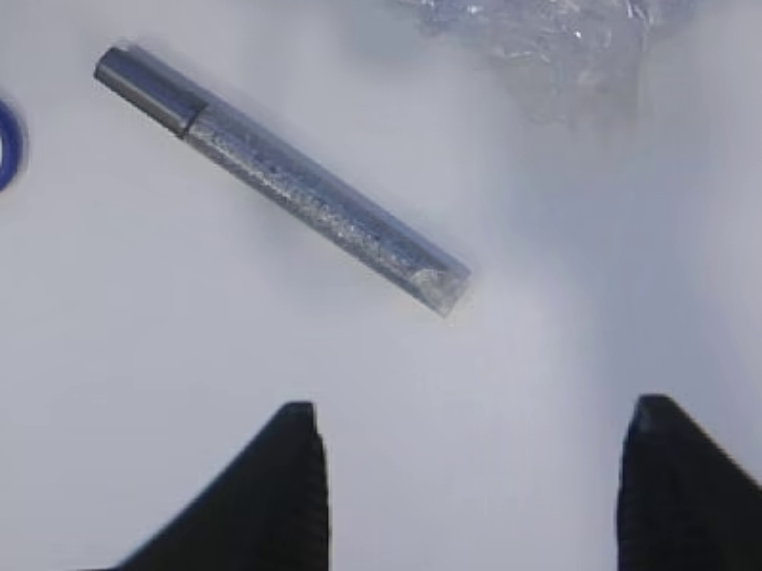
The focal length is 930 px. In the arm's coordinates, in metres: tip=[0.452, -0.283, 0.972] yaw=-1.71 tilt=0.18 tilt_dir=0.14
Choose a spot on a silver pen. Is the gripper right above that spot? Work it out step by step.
Silver pen: pixel (216, 130)
Going straight down, the gripper lands at: (485, 167)
Gap right in the image ≈ -0.082 m
Gap up in the image ≈ 0.013 m
Image right, in the arm's axes = (cos(yaw), sin(yaw)) = (cos(-1.71), sin(-1.71)) = (-0.139, -0.990)
Image up, in the arm's axes = (-sin(yaw), cos(yaw)) = (0.990, -0.139)
Move = gap right × image right + gap up × image up = -0.082 × (-0.139, -0.990) + 0.013 × (0.990, -0.139) = (0.024, 0.079) m
New position = tip + move = (0.452, -0.283) + (0.024, 0.079) = (0.476, -0.204) m
Length of the move = √(0.024² + 0.079²) = 0.083 m
Lined up (within 0.02 m)? 0.083 ≥ 0.02, so no
